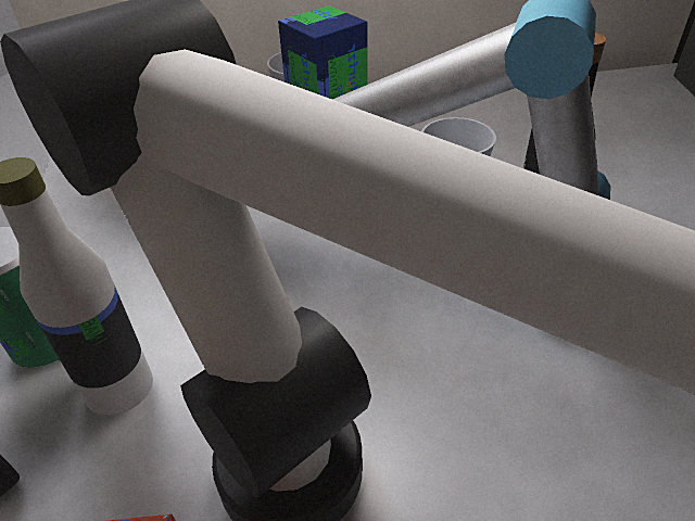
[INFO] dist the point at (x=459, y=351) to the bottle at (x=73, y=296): 33.2 centimeters
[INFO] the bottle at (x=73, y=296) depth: 40.4 centimeters
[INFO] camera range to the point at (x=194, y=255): 31.4 centimeters
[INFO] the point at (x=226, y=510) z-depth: 42.2 centimeters
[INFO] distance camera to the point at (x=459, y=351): 53.5 centimeters
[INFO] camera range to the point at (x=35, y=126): 32.2 centimeters
